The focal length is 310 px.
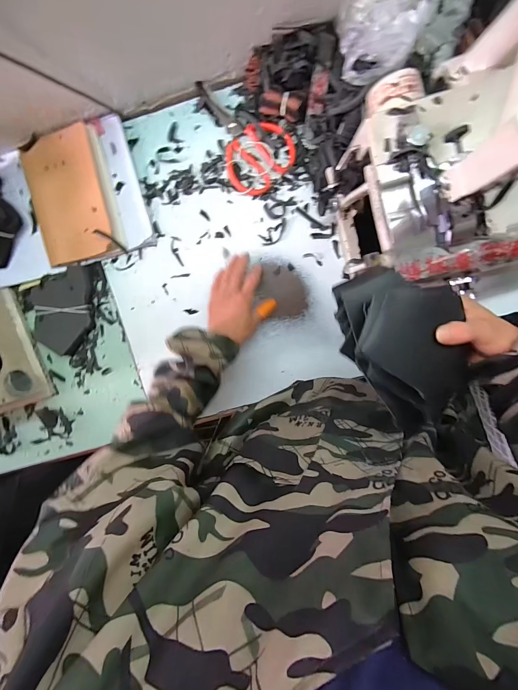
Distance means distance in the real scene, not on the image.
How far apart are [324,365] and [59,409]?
50.6 centimetres

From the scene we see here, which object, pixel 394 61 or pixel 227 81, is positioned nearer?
pixel 394 61

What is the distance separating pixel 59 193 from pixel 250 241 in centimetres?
32.7

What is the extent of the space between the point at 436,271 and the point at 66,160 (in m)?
0.594

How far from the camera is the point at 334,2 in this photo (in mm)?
414

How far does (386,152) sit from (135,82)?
0.402m

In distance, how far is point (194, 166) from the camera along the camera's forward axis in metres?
0.521

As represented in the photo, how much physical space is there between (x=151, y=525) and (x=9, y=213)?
0.567 meters

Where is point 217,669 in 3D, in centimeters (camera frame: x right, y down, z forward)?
(-2.2, 17.4, 16.4)

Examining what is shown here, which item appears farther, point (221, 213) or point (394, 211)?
point (221, 213)

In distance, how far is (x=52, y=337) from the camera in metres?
0.543

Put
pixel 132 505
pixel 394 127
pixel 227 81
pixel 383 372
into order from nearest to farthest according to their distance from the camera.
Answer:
1. pixel 132 505
2. pixel 383 372
3. pixel 394 127
4. pixel 227 81

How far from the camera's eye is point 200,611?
0.190m

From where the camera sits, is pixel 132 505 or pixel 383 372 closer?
pixel 132 505

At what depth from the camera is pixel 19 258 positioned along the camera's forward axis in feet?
1.782

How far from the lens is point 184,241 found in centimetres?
53.8

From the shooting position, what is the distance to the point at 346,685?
0.491 feet

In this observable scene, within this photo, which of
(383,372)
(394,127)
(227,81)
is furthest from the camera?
(227,81)

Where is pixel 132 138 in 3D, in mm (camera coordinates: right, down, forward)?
(-214, -350, 519)

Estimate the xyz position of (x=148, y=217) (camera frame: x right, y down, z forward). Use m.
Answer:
(-0.191, -0.221, 0.531)

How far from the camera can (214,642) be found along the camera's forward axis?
175mm

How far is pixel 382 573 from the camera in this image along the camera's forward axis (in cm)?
17.1

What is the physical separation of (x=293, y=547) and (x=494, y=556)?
0.123 metres
